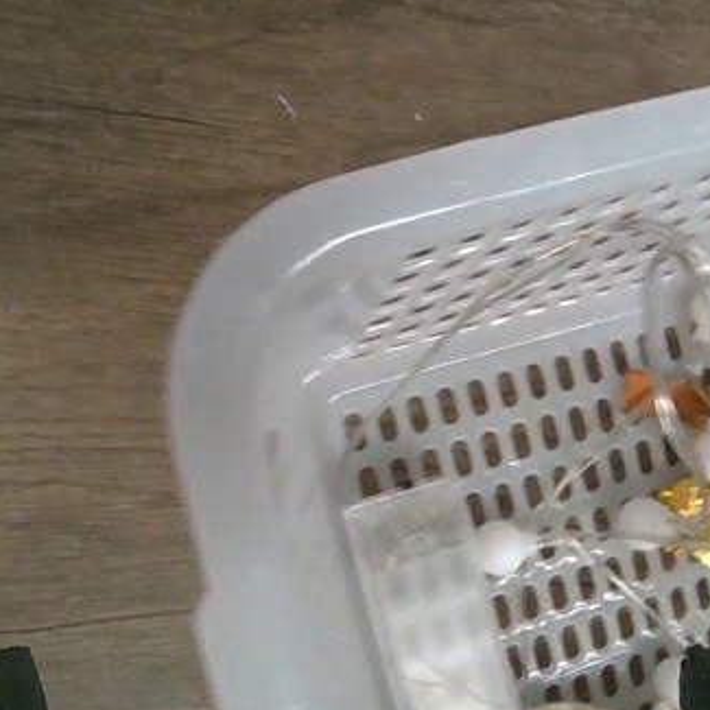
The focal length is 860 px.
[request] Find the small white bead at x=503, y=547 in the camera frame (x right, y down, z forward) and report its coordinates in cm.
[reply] (4.2, 4.5, 24.3)
